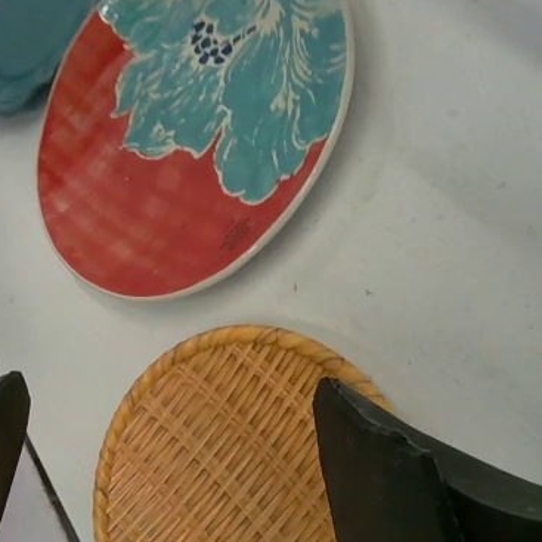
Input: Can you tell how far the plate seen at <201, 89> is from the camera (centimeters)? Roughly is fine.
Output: about 33 cm
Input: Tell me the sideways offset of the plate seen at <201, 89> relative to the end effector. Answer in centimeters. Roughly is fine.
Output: 1 cm right
